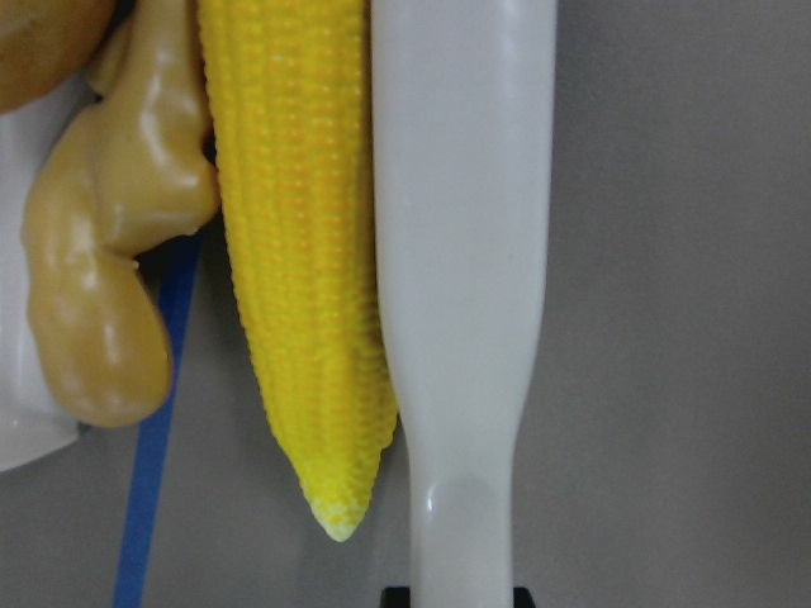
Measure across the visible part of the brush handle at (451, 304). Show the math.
Physical size ≈ 3.3 cm
Endpoints: (380, 304), (542, 304)
Apparent size = 542 − 380 = 162 px
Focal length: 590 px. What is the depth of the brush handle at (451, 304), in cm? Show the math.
Depth = focal length × physical size / apparent size = 590 × 3.3 / 162 = 12.0 cm
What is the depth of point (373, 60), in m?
0.11
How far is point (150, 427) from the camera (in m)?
0.20
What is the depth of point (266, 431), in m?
0.20
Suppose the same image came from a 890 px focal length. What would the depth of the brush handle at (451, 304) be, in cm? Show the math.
Depth = focal length × physical size / apparent size = 890 × 3.3 / 162 = 18.1 cm
